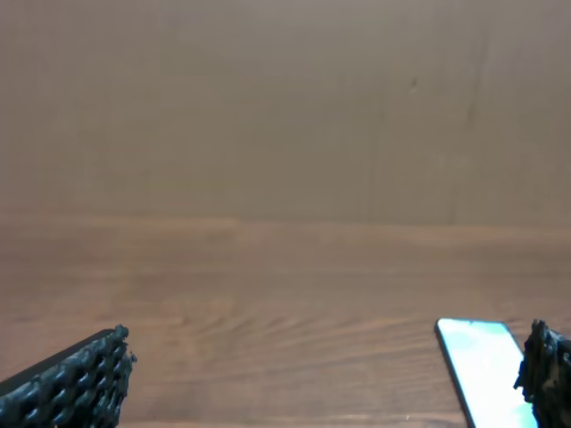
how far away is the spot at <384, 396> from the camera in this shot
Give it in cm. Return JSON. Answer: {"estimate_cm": 31.9}
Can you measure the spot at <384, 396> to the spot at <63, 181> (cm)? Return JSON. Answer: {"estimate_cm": 55.9}
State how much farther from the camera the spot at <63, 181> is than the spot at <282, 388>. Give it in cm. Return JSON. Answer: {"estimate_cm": 29.3}
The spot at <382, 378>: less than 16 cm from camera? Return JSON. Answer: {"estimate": false}
